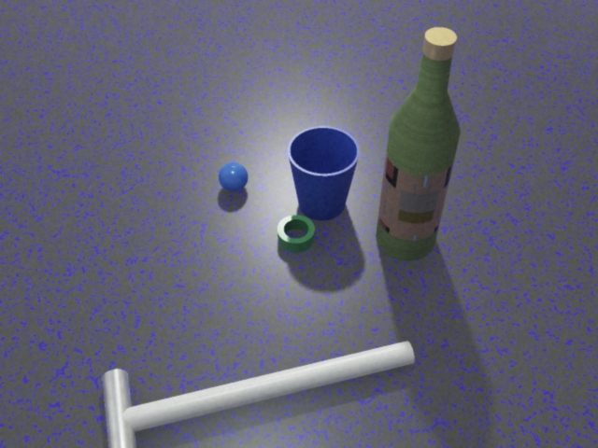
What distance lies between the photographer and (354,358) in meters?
0.751

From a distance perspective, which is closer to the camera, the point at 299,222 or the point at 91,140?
the point at 299,222

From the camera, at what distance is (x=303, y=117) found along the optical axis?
104.8 centimetres

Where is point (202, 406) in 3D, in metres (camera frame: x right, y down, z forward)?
(-0.100, 0.188, 0.720)

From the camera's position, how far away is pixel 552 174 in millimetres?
968

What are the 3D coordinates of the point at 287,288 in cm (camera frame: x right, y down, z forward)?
(-1.4, 7.8, 84.3)

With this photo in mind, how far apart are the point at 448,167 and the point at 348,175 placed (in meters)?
0.136

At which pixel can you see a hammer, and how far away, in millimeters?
(235, 392), 726 millimeters

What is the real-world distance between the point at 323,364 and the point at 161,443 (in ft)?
0.612

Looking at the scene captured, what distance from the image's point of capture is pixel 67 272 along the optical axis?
0.860m

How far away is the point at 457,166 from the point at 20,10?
817mm

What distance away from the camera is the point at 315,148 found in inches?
35.70

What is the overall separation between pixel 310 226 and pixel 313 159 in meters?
0.095

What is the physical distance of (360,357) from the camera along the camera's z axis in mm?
753

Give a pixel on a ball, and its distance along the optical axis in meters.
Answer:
(233, 176), 0.918 meters

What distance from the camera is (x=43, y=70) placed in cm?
112.5

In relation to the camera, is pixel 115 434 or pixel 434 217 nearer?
pixel 115 434

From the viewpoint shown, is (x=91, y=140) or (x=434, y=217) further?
(x=91, y=140)

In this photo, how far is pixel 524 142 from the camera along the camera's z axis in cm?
101.0
